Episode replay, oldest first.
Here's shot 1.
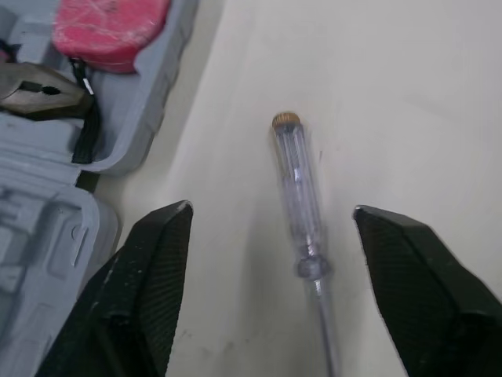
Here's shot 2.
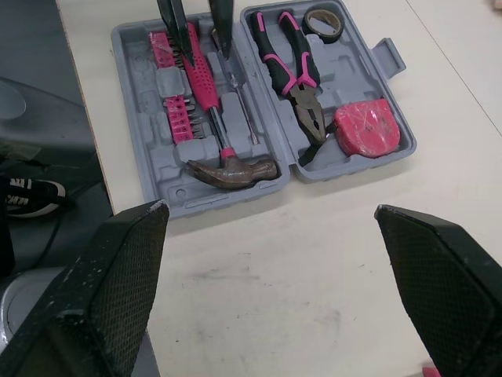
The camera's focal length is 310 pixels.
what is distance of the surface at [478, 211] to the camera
29 cm
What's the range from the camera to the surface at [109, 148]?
27 cm
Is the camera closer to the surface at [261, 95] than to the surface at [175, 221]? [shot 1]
no
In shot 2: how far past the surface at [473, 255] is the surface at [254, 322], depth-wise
17 cm
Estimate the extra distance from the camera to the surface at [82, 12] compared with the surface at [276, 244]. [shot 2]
6 cm
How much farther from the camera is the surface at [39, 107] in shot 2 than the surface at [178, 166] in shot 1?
23 cm
